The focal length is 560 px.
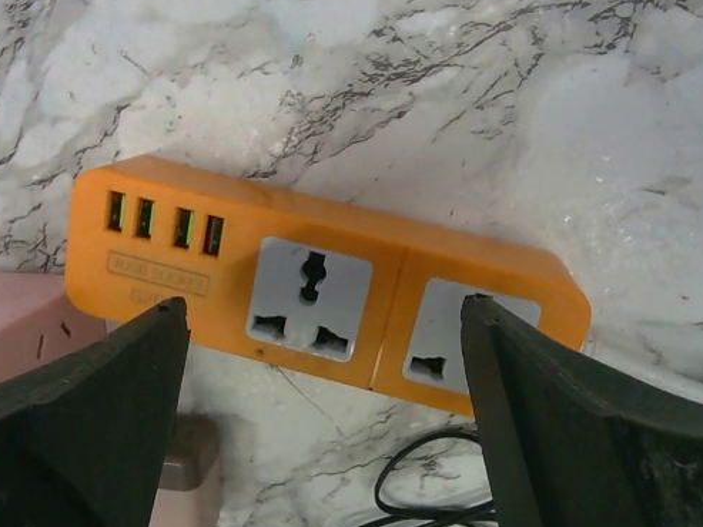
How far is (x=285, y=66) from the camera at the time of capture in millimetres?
180

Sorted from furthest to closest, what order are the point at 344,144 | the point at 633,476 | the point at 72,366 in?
1. the point at 344,144
2. the point at 72,366
3. the point at 633,476

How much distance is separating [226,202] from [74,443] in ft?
0.297

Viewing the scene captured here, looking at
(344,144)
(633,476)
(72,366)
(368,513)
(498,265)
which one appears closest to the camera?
(633,476)

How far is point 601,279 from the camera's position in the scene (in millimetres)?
188

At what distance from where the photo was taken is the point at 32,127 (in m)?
0.196

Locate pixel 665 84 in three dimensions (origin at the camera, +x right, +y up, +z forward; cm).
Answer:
(9.6, 5.5, 16.8)

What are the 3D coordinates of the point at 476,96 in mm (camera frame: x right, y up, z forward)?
(40, 53, 176)

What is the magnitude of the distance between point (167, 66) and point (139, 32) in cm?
1.4

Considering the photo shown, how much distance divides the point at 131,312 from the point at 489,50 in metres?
0.139

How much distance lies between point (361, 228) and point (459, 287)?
0.033 meters

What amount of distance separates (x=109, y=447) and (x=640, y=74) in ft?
0.571

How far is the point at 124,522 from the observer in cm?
10.5

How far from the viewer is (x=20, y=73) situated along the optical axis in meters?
0.191

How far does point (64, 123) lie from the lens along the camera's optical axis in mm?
195

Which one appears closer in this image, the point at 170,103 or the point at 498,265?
the point at 498,265

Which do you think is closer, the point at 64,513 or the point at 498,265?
the point at 64,513

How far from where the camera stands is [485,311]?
0.134 metres

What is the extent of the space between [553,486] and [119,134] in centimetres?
17.4

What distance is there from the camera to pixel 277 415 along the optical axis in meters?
0.218

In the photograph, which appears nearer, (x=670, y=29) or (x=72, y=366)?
(x=72, y=366)

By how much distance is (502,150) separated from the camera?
18.0 cm

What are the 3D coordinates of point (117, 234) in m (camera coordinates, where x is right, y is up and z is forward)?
(-0.072, 0.009, 0.170)
